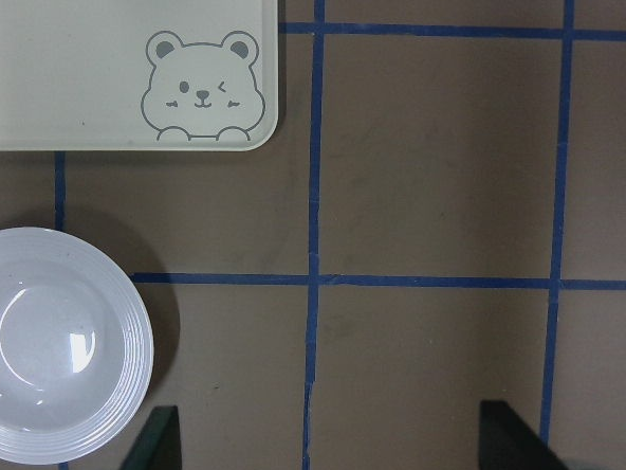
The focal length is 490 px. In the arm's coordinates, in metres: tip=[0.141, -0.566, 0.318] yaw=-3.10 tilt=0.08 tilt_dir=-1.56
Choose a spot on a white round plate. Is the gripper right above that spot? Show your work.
White round plate: pixel (38, 342)
Where the gripper would land: (303, 290)
Gap right in the image ~ -0.257 m
Gap up in the image ~ -0.044 m
Image right, in the arm's axes = (cos(yaw), sin(yaw)) = (cos(-3.10), sin(-3.10)) = (-0.999, -0.042)
Image up, in the arm's axes = (-sin(yaw), cos(yaw)) = (0.042, -0.999)
Move = gap right * image right + gap up * image up = -0.257 * (-0.999, -0.042) + (-0.044) * (0.042, -0.999) = (0.255, 0.055) m
New position = tip + move = (0.141, -0.566) + (0.255, 0.055) = (0.396, -0.511) m
Distance to move = sqrt(0.255**2 + 0.055**2) = 0.261 m
Lined up (within 0.02 m)? 0.261 >= 0.02, so no
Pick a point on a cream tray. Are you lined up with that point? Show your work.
Cream tray: pixel (76, 68)
Where the gripper would land: (303, 290)
Gap right in the image ~ -0.208 m
Gap up in the image ~ 0.215 m
Image right, in the arm's axes = (cos(yaw), sin(yaw)) = (cos(-3.10), sin(-3.10)) = (-0.999, -0.042)
Image up, in the arm's axes = (-sin(yaw), cos(yaw)) = (0.042, -0.999)
Move = gap right * image right + gap up * image up = -0.208 * (-0.999, -0.042) + 0.215 * (0.042, -0.999) = (0.217, -0.206) m
New position = tip + move = (0.141, -0.566) + (0.217, -0.206) = (0.358, -0.772) m
Distance to move = sqrt(0.217**2 + (-0.206)**2) = 0.299 m
Lined up (within 0.02 m)? 0.299 >= 0.02, so no
